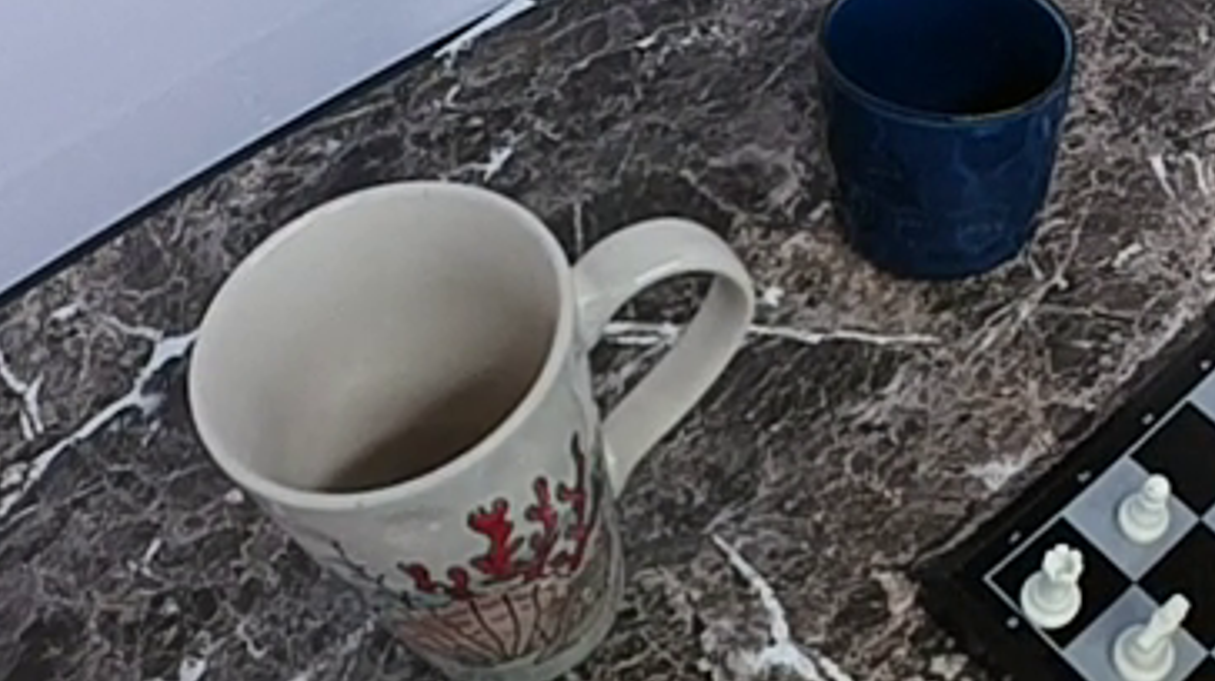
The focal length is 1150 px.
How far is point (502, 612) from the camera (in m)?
0.281
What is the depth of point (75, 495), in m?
0.405
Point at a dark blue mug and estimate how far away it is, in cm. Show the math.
Position in the image: (942, 58)
Opposite edges: (829, 121), (1063, 121)
Size in the image = 1063 - 829 = 234 px
Real size ~ 7.8 cm
Depth = focal length * real size / size in the image = 1150 * 7.8 / 234 = 38.3 cm
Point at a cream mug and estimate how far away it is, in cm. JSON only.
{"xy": [395, 355], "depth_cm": 31.2}
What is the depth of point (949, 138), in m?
0.349
